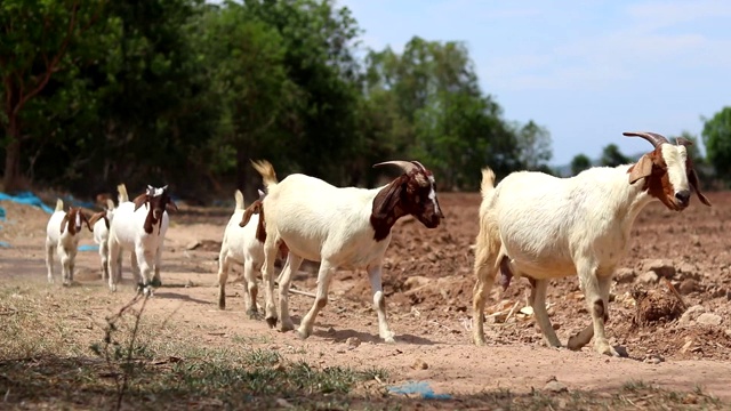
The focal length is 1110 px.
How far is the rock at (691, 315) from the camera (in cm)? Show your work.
Edge pixels: (678, 323), (703, 306)
Actual span ≈ 33.6 cm
Span in the image = √((703 − 678)² + (323 − 306)²) = 30 px
Distance from the camera = focal length × actual span ÷ span in the image = 1110 × 33.6 ÷ 30 = 1243.2 cm
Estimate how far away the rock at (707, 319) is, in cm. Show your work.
Edge pixels: (696, 319), (722, 320)
Actual span ≈ 28.9 cm
Span in the image = √((722 − 696)² + (320 − 319)²) = 26 px
Distance from the camera = focal length × actual span ÷ span in the image = 1110 × 28.9 ÷ 26 = 1233.8 cm
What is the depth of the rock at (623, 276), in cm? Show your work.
Edge pixels: (614, 275), (636, 275)
Actual span ≈ 30.2 cm
Span in the image = 636 − 614 = 22 px
Distance from the camera = focal length × actual span ÷ span in the image = 1110 × 30.2 ÷ 22 = 1523.7 cm
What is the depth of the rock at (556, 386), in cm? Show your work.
Edge pixels: (546, 382), (567, 391)
Actual span ≈ 16.5 cm
Span in the image = √((567 − 546)² + (391 − 382)²) = 23 px
Distance from the camera = focal length × actual span ÷ span in the image = 1110 × 16.5 ÷ 23 = 796.3 cm
